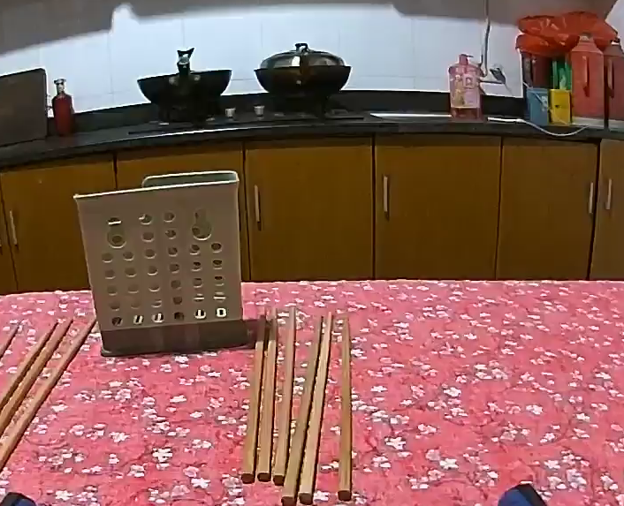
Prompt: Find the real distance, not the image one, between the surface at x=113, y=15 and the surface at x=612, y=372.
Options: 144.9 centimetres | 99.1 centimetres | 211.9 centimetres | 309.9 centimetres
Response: 211.9 centimetres

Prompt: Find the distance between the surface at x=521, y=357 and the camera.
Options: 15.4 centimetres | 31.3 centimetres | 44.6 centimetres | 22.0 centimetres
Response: 44.6 centimetres

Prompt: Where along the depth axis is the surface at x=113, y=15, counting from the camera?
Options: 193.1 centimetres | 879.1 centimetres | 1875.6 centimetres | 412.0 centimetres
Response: 193.1 centimetres

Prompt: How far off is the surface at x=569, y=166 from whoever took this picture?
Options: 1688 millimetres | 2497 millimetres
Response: 1688 millimetres

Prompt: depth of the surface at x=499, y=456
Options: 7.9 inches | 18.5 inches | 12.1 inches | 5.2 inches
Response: 12.1 inches

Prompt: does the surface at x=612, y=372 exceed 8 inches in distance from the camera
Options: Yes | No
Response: Yes

